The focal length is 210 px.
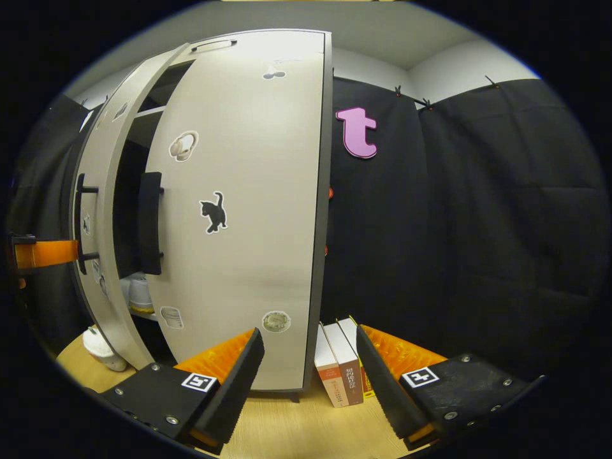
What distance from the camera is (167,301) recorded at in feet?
0.749

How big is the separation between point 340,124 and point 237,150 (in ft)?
2.448

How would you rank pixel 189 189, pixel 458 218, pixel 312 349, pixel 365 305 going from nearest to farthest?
pixel 189 189 < pixel 312 349 < pixel 458 218 < pixel 365 305

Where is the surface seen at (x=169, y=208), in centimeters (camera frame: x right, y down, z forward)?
(-17.8, -3.2, 21.8)

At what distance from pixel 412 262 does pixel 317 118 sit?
2.776ft

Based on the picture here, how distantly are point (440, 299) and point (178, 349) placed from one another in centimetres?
98.7

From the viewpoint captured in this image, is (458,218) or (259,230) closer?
(259,230)

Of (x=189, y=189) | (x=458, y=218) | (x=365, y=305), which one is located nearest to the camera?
(x=189, y=189)

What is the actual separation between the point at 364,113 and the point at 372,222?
603 mm

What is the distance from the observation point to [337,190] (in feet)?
2.680

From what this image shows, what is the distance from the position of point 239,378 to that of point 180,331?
24.6 centimetres

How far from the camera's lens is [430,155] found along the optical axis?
0.823 metres

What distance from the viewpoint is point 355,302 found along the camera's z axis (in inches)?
33.62

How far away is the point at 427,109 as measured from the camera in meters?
0.796

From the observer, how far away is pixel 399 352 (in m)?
0.090

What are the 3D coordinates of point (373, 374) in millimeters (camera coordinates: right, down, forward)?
(40, 97, 85)

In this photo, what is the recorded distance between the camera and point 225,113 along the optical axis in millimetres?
219

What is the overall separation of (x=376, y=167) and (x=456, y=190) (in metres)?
0.394

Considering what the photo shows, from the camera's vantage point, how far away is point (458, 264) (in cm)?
68.0

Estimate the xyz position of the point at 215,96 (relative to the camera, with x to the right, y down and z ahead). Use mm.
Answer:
(-130, -221, 211)

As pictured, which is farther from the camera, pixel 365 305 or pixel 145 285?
pixel 365 305

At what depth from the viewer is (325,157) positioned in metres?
0.253

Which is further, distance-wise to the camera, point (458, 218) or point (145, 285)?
point (458, 218)
